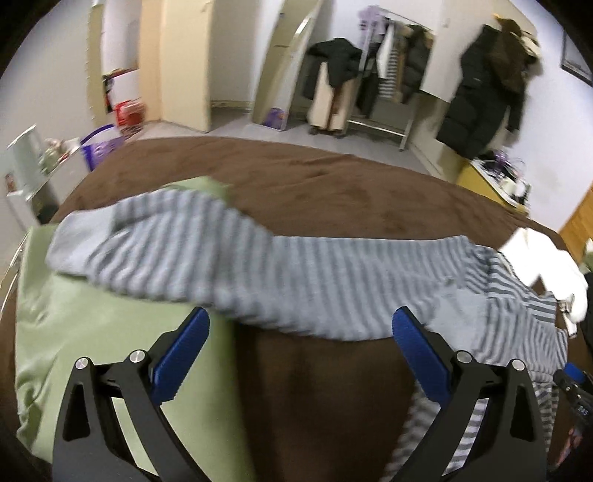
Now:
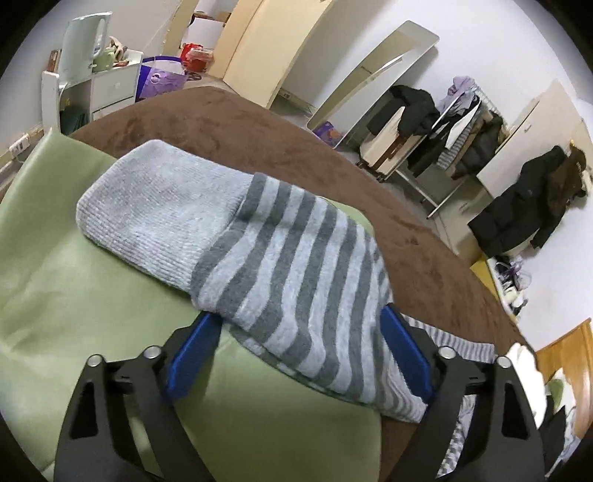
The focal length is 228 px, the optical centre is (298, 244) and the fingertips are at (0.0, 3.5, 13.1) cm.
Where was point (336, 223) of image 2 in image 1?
[164, 200]
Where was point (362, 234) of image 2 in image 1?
[186, 195]
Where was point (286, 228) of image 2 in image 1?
[141, 220]
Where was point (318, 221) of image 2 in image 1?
[154, 205]
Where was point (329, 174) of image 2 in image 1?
[222, 159]
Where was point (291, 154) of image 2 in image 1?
[184, 162]
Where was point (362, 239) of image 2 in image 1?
[185, 198]
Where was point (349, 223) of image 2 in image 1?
[175, 194]
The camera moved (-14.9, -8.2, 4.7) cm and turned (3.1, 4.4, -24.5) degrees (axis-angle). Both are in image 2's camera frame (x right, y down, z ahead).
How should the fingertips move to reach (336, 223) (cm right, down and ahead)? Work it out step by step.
Match in image 1: (164, 200)
Lens distortion: too large to triangulate
Estimated depth ~ 15.5 cm
Right of the camera = (x - centre x) * depth / focal length = (336 - 298) * 15.5 / 228 = 2.6 cm
Down from the camera = (y - centre y) * depth / focal length = (223 - 244) * 15.5 / 228 = -1.4 cm
From the fingertips = (right, down, depth) - fingertips = (2.6, -1.4, 15.5) - (0.0, 3.5, 13.1) = (2.6, -4.9, 2.4) cm
Between the fingers? no
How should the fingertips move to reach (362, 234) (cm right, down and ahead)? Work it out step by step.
Match in image 1: (186, 195)
Lens distortion: too large to triangulate
Estimated depth ~ 16.2 cm
Right of the camera = (x - centre x) * depth / focal length = (362 - 298) * 16.2 / 228 = 4.5 cm
Down from the camera = (y - centre y) * depth / focal length = (234 - 244) * 16.2 / 228 = -0.7 cm
From the fingertips = (right, down, depth) - fingertips = (4.5, -0.7, 16.2) - (0.0, 3.5, 13.1) = (4.5, -4.2, 3.1) cm
Between the fingers? no
